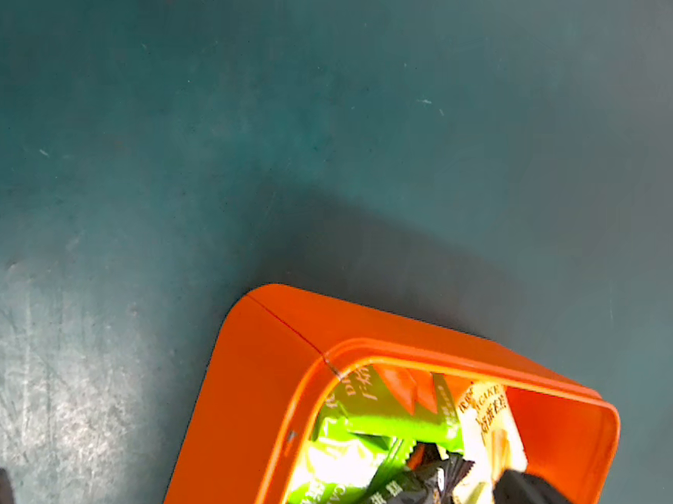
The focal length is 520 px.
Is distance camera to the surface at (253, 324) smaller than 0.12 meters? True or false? False
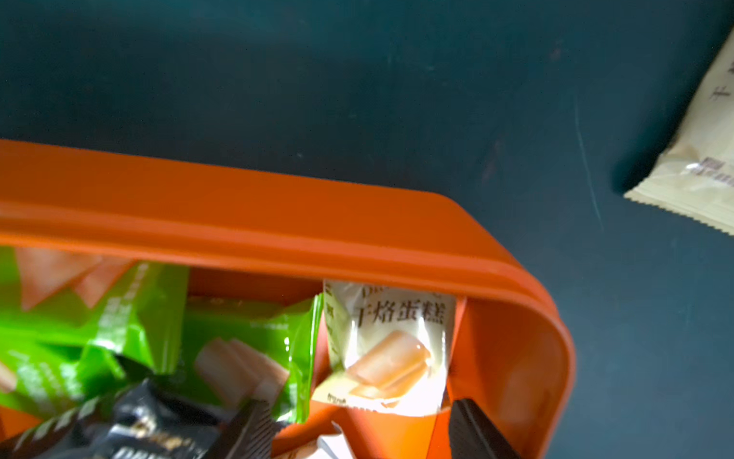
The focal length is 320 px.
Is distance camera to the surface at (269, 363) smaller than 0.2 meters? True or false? True
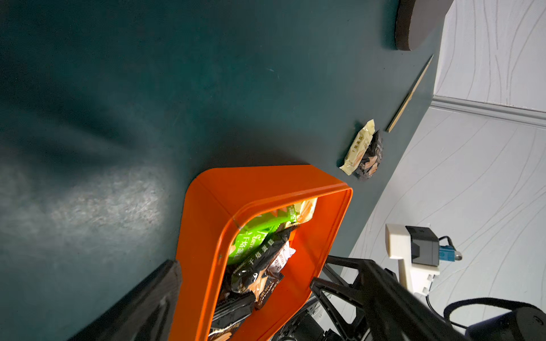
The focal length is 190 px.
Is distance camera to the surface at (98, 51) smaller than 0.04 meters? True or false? False
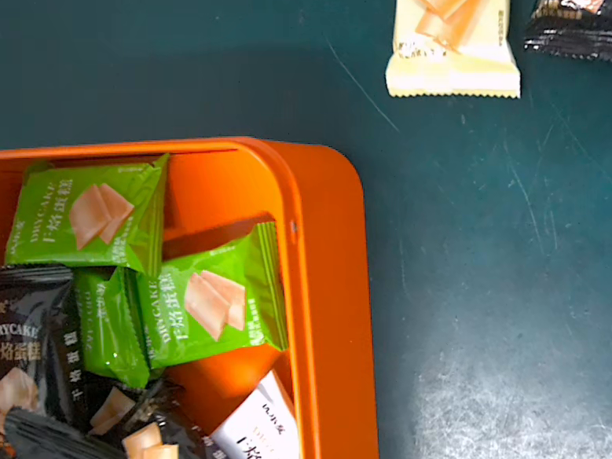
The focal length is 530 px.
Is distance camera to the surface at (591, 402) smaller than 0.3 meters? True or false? True
